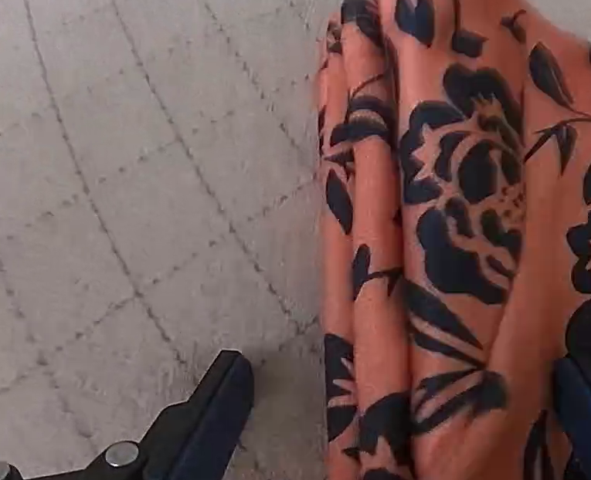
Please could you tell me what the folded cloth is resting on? A pale surface with a diamond-like stitched pattern.
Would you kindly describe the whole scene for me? A folded orange fabric with dark floral prints lies on the right side of a pale surface marked with crisscrossing lines. Dark gripper fingers reach in from the bottom left and the right edge.
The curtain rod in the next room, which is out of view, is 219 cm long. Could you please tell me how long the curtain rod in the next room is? The curtain rod in the next room is 219 cm long.
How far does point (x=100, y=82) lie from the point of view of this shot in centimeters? 13.9cm
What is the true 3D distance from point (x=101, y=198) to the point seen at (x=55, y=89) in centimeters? 4.6cm
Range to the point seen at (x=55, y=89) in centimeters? 13.5cm
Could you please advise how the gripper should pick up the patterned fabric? Pinch the folds gently, keeping them together.
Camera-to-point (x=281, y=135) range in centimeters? 14.4cm
